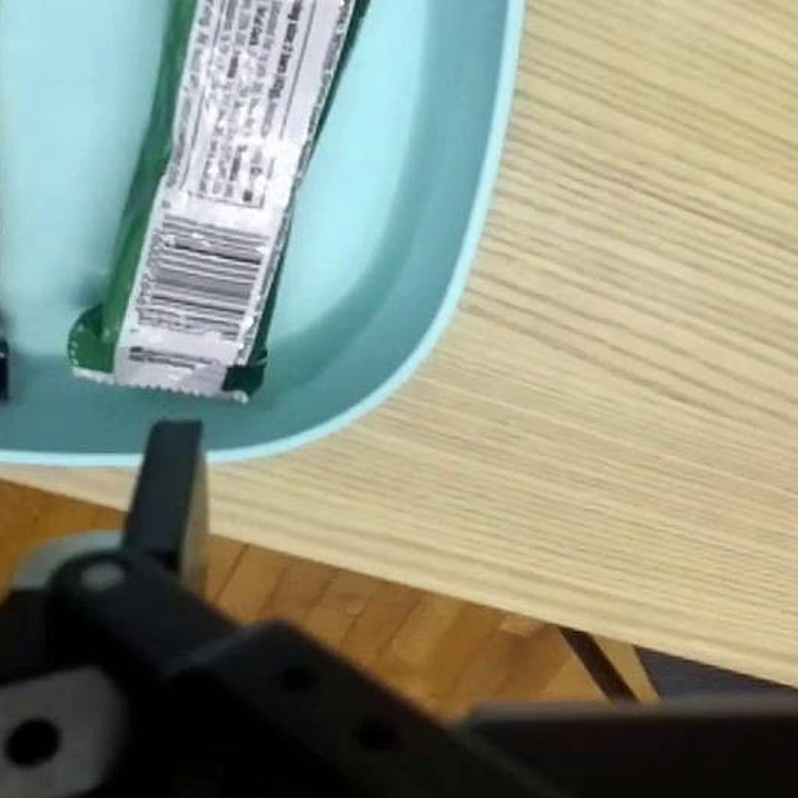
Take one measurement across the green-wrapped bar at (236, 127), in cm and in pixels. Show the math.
Physical size ≈ 3.9 cm
Edges: (152, 103), (312, 149)
Apparent size = √((312 - 152)² + (149 - 103)²) = 166 px
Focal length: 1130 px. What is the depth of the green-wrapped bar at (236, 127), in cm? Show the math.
Depth = focal length · physical size / apparent size = 1130 · 3.9 / 166 = 26.5 cm
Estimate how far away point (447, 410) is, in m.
0.331
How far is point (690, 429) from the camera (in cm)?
34.3
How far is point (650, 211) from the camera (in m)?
0.301
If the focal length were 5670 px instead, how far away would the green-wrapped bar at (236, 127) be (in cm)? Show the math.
Depth = focal length · physical size / apparent size = 5670 · 3.9 / 166 = 133.2 cm
